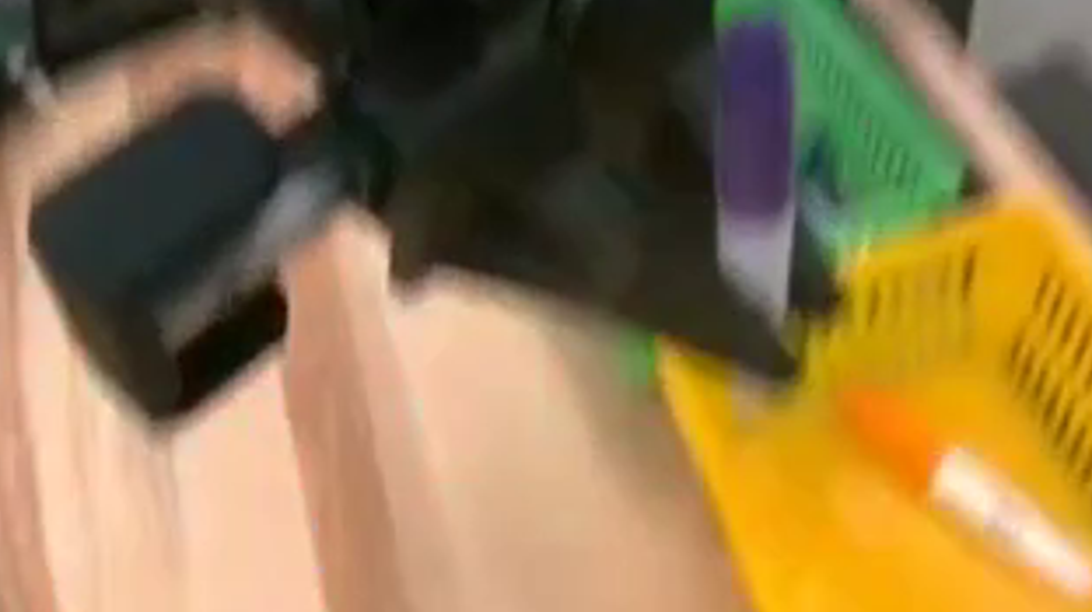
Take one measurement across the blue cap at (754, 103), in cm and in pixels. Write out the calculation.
True size ≈ 3.4 cm
Edges: (754, 22), (754, 215)
Apparent size = 215 - 22 = 193 px
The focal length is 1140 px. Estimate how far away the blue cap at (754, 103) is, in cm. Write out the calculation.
Distance = focal length · true size / apparent size = 1140 · 3.4 / 193 = 20.1 cm
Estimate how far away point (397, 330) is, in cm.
41.2
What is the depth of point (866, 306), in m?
0.322
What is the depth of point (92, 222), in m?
0.168
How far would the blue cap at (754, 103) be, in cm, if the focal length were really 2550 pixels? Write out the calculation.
Distance = focal length · true size / apparent size = 2550 · 3.4 / 193 = 44.9 cm
